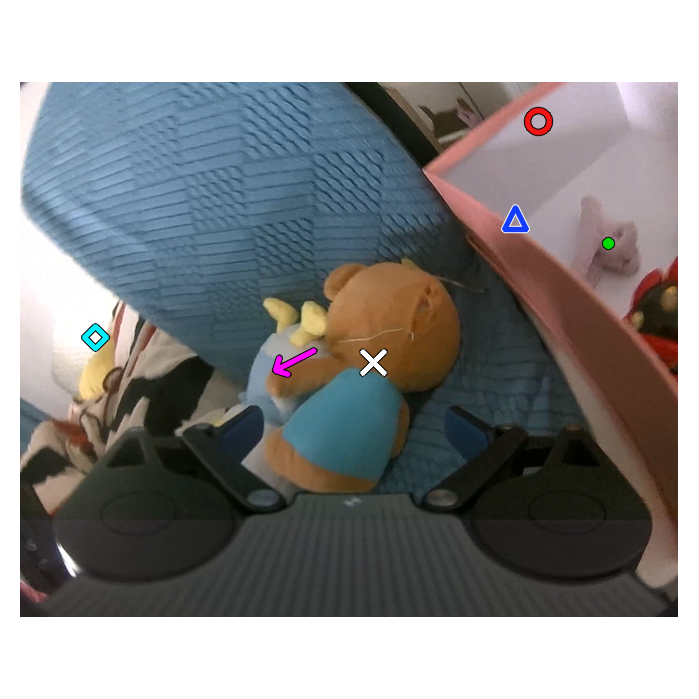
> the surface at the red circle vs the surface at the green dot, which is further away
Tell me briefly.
The surface at the red circle, by depth.
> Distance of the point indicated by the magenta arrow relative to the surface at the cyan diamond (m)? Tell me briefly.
Approximately 1.436 meters.
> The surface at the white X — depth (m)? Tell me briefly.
Around 0.224 meters.
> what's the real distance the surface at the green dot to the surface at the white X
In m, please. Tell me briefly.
0.211 meters
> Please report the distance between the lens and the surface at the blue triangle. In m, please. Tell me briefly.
It's about 0.244 meters away.
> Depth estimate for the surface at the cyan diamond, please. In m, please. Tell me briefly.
Roughly 1.060 meters.
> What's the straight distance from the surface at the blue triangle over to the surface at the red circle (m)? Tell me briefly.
Estimated: 0.108 meters.
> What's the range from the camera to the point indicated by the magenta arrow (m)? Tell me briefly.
Around 0.236 meters.
